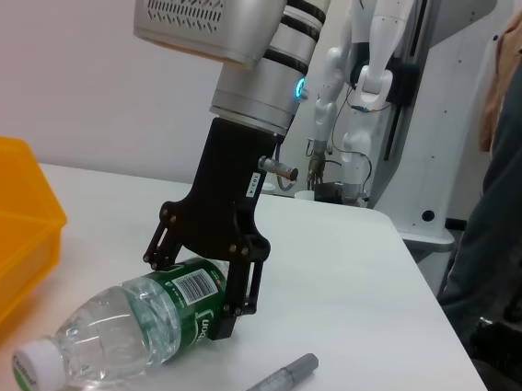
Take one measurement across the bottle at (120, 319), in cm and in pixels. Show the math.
Real span: about 5.7 cm
Opposite edges: (108, 288), (141, 372)
Apparent span = sqrt((141 - 108)^2 + (372 - 288)^2) = 90 px
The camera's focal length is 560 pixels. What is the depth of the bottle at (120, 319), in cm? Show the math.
Depth = focal length * real span / apparent span = 560 * 5.7 / 90 = 35.5 cm
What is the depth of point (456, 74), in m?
1.90
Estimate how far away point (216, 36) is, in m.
0.32
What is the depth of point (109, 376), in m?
0.34
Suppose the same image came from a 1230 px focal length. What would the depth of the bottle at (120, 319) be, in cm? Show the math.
Depth = focal length * real span / apparent span = 1230 * 5.7 / 90 = 77.9 cm
